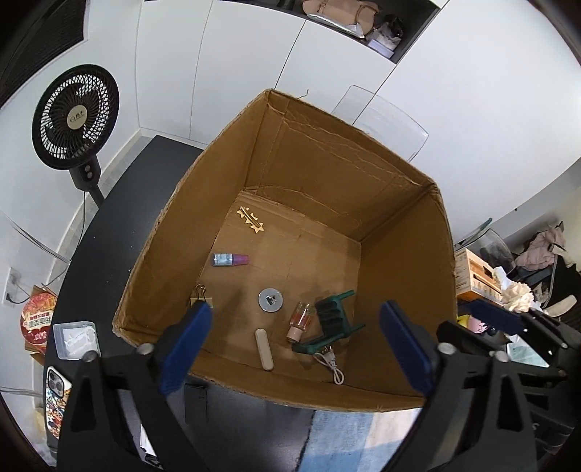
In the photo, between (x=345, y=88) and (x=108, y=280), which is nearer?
(x=108, y=280)

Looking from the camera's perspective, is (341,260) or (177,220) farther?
(341,260)

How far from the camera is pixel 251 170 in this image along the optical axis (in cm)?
36.1

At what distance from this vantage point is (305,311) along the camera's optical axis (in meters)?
0.33

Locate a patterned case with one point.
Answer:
(56, 390)

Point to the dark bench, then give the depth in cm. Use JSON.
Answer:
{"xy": [109, 225], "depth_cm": 28.9}

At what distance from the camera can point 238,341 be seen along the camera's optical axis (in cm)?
28.9

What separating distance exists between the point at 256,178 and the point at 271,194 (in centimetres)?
4.4

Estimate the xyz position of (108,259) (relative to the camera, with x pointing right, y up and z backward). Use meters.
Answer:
(-0.307, -0.031, -0.268)

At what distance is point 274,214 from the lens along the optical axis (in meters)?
0.40

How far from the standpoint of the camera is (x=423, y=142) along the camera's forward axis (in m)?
0.80

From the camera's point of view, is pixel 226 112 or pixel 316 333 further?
pixel 226 112

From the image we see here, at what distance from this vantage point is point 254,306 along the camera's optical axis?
32.0cm

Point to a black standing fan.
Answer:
[74,116]

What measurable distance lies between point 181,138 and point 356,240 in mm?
1319

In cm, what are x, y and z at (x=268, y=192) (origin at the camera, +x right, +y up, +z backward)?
(-4.9, 8.6, -40.1)

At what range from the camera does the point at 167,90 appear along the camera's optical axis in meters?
0.88

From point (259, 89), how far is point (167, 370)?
114.4 cm

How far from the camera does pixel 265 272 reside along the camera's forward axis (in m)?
0.35

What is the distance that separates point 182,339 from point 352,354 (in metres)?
0.31
